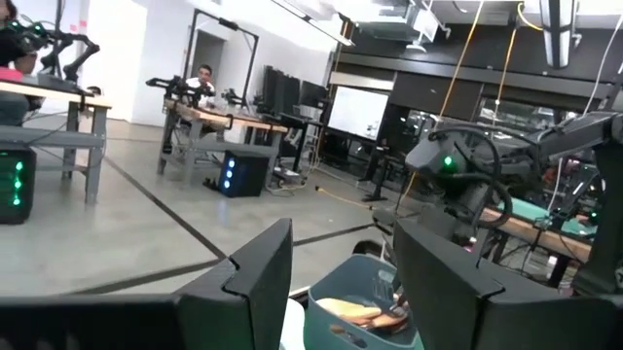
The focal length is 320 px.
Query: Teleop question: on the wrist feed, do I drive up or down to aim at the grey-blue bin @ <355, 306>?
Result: down
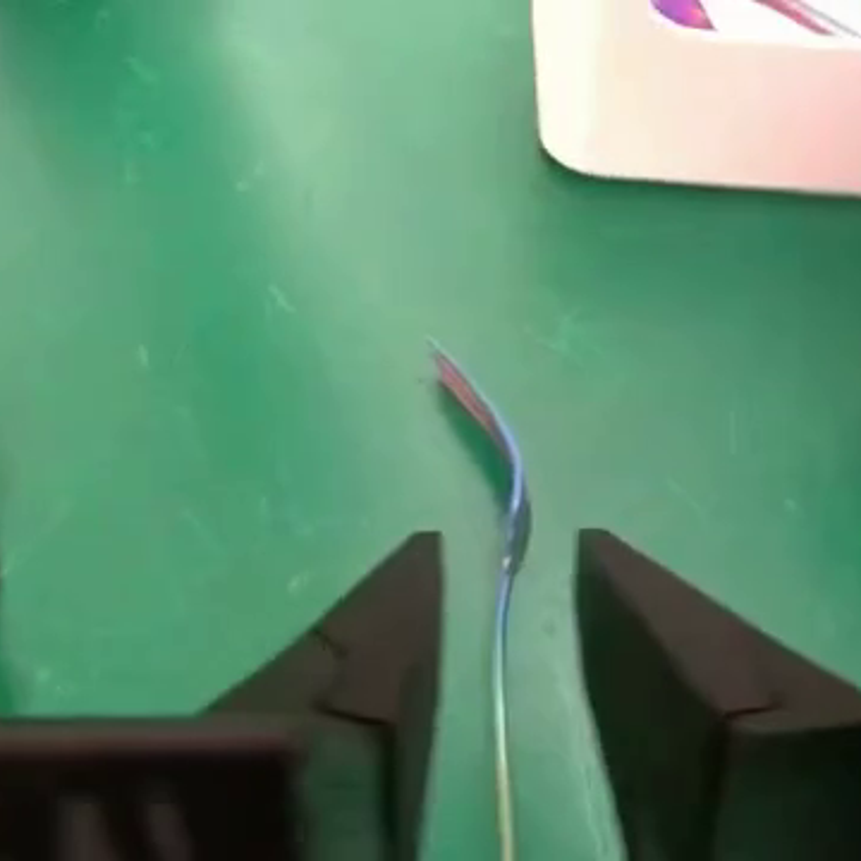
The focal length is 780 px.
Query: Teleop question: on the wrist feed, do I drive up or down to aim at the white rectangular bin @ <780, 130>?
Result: up
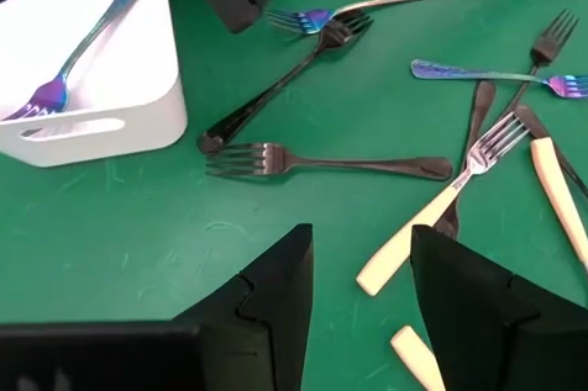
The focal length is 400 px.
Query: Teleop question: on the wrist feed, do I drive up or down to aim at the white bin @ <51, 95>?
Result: up
